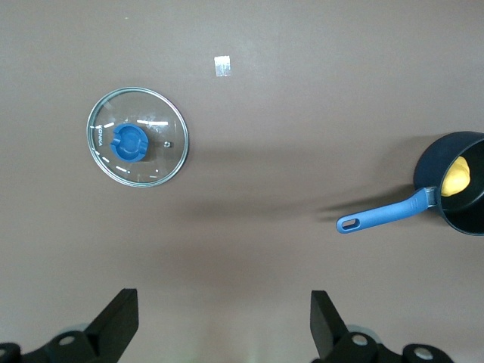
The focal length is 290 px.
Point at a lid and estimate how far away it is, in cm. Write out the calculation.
Position in the image: (138, 136)
Edges: (88, 137), (187, 137)
Apparent size = 187 - 88 = 99 px
True size ~ 16.8 cm
Depth = focal length * true size / apparent size = 290 * 16.8 / 99 = 49.2 cm
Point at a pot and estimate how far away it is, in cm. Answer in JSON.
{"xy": [463, 219], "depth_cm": 52.9}
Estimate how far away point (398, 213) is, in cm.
44.9
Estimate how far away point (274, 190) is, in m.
0.538
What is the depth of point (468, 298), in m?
0.622
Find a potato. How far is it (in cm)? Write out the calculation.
Position in the image: (457, 178)
Edges: (449, 196), (466, 161)
Apparent size = sqrt((466 - 449)**2 + (196 - 161)**2) = 39 px
True size ~ 6.6 cm
Depth = focal length * true size / apparent size = 290 * 6.6 / 39 = 49.1 cm
